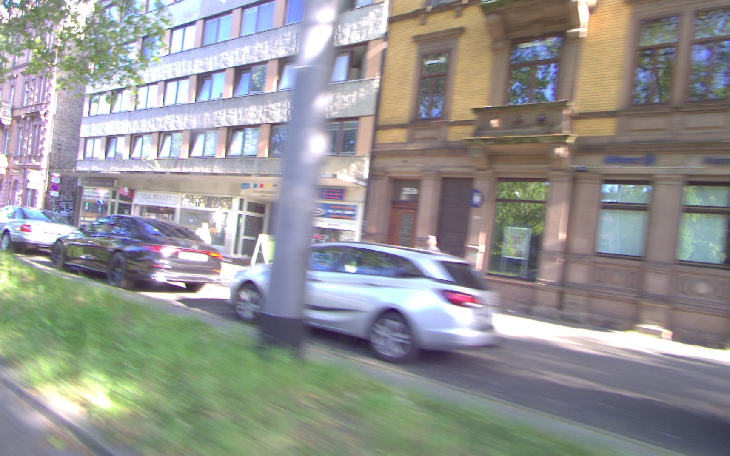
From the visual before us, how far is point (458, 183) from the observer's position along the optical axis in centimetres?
1388

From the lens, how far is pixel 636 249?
11059 millimetres

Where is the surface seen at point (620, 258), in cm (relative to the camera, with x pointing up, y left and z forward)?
(-79, -690, 1101)

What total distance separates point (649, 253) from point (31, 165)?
1583 inches

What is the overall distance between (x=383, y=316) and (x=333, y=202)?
1100 cm

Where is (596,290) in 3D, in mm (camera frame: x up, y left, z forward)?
(-1642, -6298, 11084)

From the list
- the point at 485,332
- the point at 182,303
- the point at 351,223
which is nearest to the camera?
the point at 485,332

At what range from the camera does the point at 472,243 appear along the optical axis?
12.9m

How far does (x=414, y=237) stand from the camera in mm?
15037

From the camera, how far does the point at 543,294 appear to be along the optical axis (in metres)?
11.6

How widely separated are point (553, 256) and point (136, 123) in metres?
23.8

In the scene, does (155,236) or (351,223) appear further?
(351,223)

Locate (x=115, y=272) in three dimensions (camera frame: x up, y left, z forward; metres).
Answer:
(-0.85, 4.90, 8.45)

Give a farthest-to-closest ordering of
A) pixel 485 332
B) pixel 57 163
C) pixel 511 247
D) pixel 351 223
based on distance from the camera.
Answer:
pixel 57 163 > pixel 351 223 > pixel 511 247 > pixel 485 332

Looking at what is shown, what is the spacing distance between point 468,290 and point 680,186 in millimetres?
8540

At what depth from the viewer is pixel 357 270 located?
242 inches

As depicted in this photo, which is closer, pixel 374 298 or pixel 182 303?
pixel 374 298

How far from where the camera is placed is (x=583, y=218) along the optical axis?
11.3 metres

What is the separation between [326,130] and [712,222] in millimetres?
10732

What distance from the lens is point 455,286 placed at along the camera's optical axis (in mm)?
5128

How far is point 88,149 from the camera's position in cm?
2903

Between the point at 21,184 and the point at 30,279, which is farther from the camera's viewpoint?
the point at 21,184

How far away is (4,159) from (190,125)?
82.6ft
